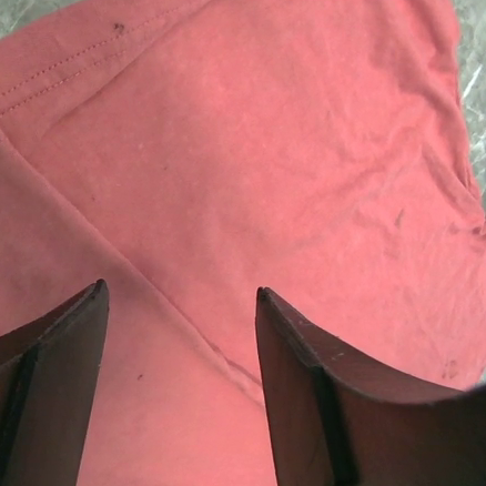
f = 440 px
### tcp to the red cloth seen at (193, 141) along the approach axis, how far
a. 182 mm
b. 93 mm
b

